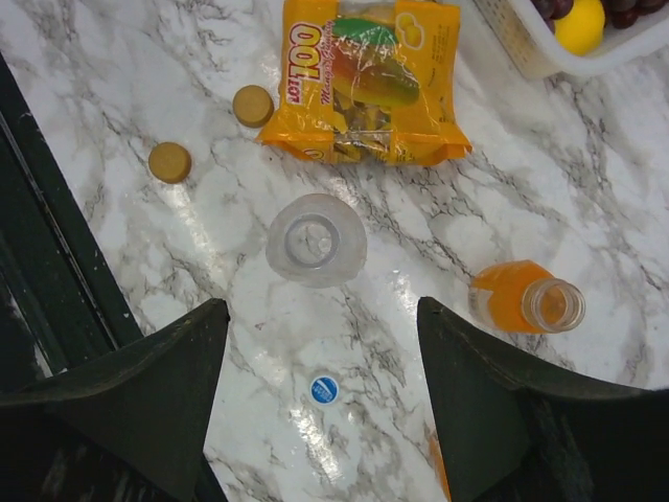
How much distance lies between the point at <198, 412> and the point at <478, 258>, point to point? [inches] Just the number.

13.4

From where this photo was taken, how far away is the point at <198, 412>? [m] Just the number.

0.119

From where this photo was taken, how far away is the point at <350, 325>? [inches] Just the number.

15.9

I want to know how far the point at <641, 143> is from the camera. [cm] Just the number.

40.5

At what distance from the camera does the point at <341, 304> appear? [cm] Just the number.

40.6

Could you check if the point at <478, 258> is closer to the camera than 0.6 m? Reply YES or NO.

YES.

